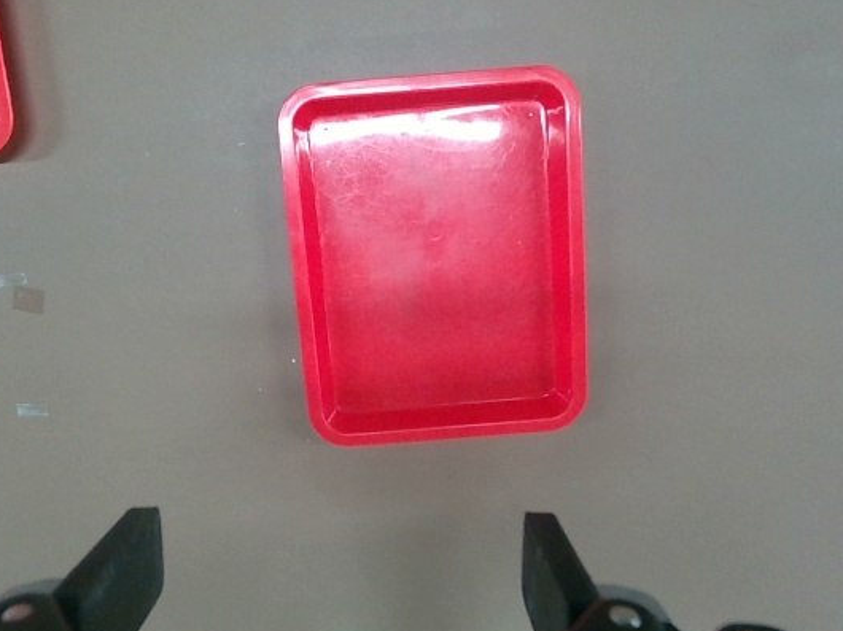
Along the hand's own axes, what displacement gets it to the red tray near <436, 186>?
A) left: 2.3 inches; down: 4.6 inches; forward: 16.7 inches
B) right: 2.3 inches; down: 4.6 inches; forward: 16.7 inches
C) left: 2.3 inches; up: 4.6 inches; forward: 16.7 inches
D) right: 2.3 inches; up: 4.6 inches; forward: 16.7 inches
D
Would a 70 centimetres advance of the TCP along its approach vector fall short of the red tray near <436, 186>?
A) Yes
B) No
B
